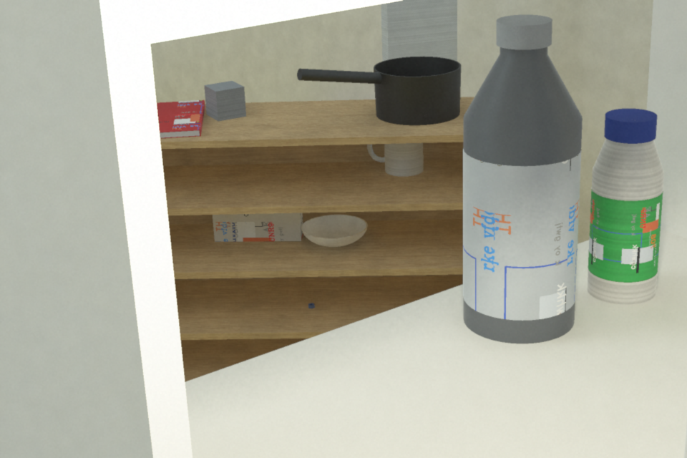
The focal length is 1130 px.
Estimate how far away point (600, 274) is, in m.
0.693
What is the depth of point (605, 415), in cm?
57.4
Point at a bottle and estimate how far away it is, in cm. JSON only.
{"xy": [521, 192], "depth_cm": 61.6}
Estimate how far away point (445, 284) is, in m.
2.440
